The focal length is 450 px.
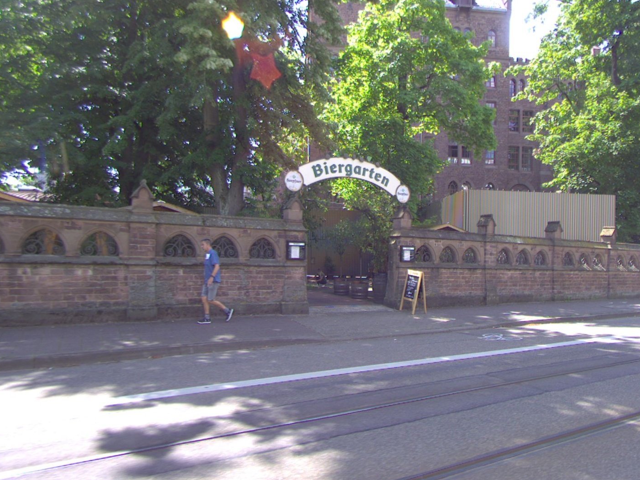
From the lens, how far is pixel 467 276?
46.6 ft

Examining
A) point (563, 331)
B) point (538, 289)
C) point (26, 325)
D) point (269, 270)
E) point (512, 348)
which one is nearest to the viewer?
point (512, 348)

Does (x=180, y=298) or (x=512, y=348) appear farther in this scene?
(x=180, y=298)

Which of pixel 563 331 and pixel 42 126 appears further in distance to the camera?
pixel 42 126

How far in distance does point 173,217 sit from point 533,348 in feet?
25.3

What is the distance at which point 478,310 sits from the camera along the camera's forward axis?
495 inches

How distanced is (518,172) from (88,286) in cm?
4162

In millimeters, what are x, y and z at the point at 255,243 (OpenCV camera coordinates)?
(-1581, 81, 11150)

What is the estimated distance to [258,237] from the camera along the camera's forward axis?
1122 centimetres

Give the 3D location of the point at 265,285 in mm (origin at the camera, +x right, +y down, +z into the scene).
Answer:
(-1330, 1087, 11162)

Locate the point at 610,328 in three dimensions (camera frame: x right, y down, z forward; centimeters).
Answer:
(675, 197, 1006)

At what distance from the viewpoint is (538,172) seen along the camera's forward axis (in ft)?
140

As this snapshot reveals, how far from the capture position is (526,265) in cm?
1552

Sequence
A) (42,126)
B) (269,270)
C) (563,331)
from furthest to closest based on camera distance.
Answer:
1. (42,126)
2. (269,270)
3. (563,331)

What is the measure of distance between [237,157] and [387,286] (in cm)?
564

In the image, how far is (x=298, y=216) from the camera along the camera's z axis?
11.4 metres

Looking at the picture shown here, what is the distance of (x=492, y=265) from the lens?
14.7 metres

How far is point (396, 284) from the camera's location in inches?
504

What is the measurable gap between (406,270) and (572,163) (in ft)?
60.6

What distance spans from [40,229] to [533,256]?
17658mm

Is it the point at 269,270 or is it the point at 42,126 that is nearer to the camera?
the point at 269,270

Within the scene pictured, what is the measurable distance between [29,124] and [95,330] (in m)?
7.35

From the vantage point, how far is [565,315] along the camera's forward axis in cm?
1246
